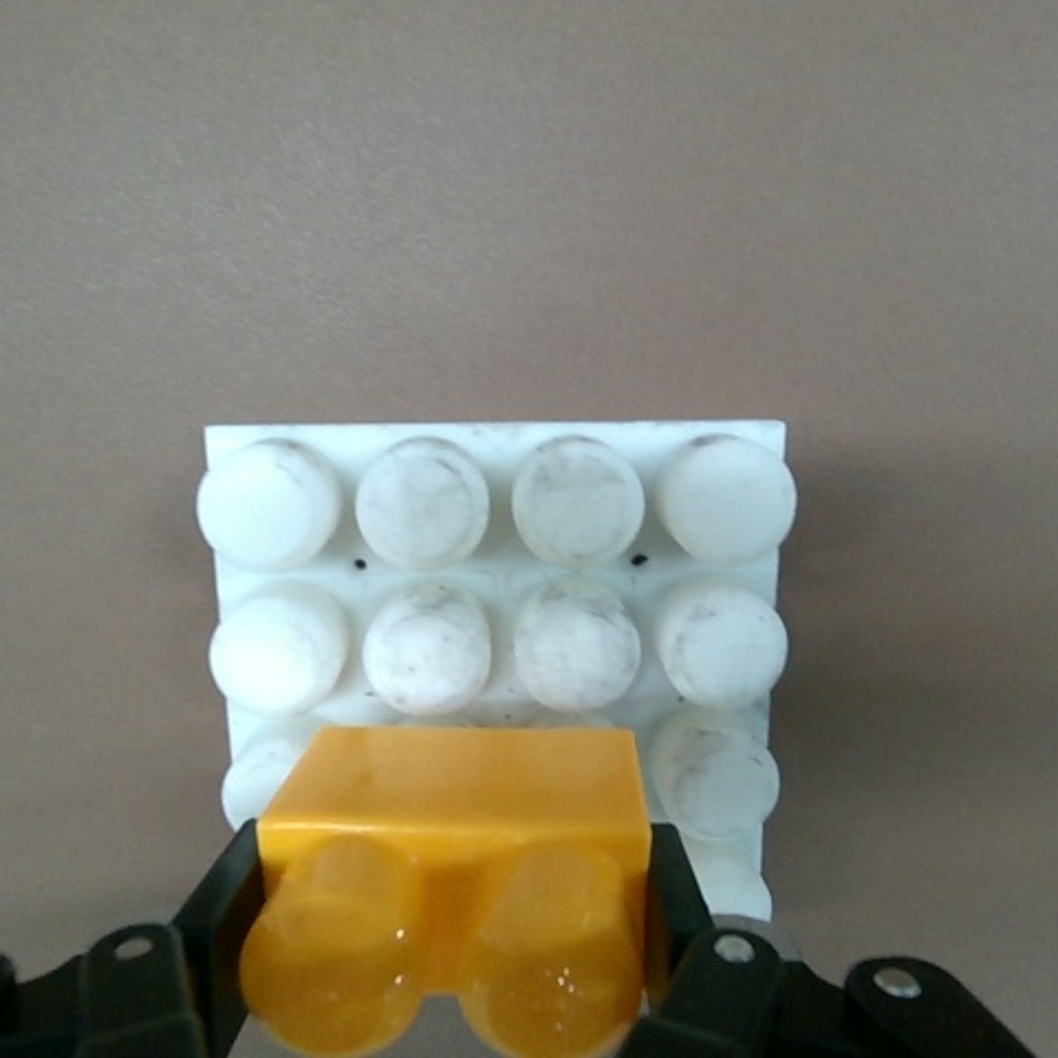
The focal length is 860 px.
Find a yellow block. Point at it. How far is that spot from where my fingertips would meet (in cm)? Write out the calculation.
Where the fingertips would meet: at (460, 861), depth ≈ 16.4 cm
Yellow block: at (466, 860), depth ≈ 12.8 cm
Forward = object depth - fingertip depth = 12.8 - 16.4 = -3.6 cm
Right of the fingertips ≈ 0.3 cm
Down from the fingertips ≈ -1.4 cm
Distance = √(forward² + right² + down²) = √((-3.6)² + 0.3² + (-1.4)²) = 3.9 cm
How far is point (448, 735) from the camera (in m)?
0.161
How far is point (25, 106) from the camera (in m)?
0.176
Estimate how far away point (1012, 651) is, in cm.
20.8
